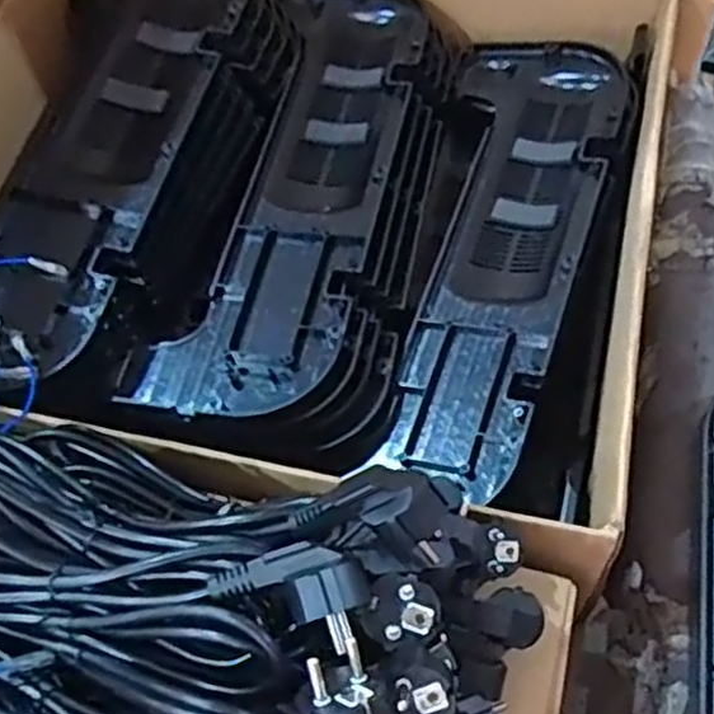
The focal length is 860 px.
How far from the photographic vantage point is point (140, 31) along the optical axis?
802 mm

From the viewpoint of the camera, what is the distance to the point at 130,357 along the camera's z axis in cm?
68.4

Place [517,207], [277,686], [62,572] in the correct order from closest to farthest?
[277,686] < [62,572] < [517,207]

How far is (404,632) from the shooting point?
38.3 cm

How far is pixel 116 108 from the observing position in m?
0.770

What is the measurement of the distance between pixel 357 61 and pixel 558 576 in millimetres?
523

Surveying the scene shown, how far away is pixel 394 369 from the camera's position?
0.674 meters

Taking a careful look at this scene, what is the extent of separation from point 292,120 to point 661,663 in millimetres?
547

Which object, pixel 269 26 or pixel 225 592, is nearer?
pixel 225 592

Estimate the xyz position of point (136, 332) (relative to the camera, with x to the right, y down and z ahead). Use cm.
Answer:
(-17.3, -1.8, 69.7)

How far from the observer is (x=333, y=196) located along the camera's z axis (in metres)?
0.742

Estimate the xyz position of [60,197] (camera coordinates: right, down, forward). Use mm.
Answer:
(-233, -123, 712)

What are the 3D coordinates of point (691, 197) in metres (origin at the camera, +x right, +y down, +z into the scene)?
(0.292, -0.137, 0.765)

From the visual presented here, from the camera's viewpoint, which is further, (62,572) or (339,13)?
(339,13)

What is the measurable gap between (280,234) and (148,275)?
0.110 metres

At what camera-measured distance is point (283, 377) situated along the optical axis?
0.645 metres

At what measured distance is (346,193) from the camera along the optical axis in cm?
74.2

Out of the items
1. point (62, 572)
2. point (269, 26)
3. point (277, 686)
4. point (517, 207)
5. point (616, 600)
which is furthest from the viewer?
point (269, 26)

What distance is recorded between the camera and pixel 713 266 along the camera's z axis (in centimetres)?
73.1

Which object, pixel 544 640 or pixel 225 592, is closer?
pixel 225 592

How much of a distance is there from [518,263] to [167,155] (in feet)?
0.972

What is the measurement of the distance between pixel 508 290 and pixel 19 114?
0.488 m

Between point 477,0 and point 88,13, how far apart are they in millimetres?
372
